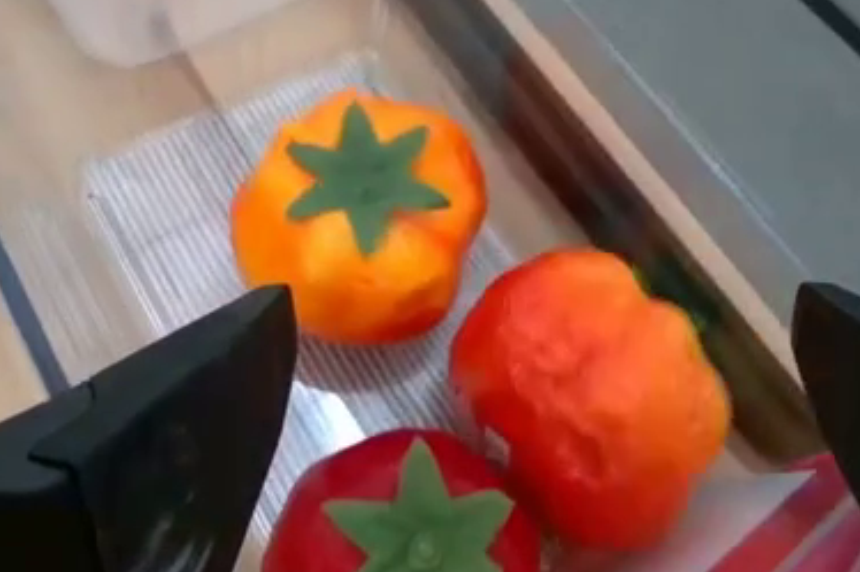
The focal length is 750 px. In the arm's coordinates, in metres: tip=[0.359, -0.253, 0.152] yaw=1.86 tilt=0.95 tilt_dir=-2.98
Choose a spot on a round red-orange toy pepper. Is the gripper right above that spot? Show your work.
Round red-orange toy pepper: pixel (362, 198)
Spot straight below the gripper: (453, 462)
Error right in the image ≈ -0.027 m
Error up in the image ≈ 0.070 m
Image right, in the arm's axes = (cos(yaw), sin(yaw)) = (cos(1.86), sin(1.86)) = (-0.285, 0.958)
Image up, in the arm's axes = (-sin(yaw), cos(yaw)) = (-0.958, -0.285)
Move = error right · image right + error up · image up = -0.027 · (-0.285, 0.958) + 0.070 · (-0.958, -0.285) = (-0.059, -0.046) m
Goal = tip + move = (0.359, -0.253) + (-0.059, -0.046) = (0.300, -0.299) m
Length of the move = √((-0.059)² + (-0.046)²) = 0.075 m
Lined up (within 0.02 m)? 0.075 ≥ 0.02, so no
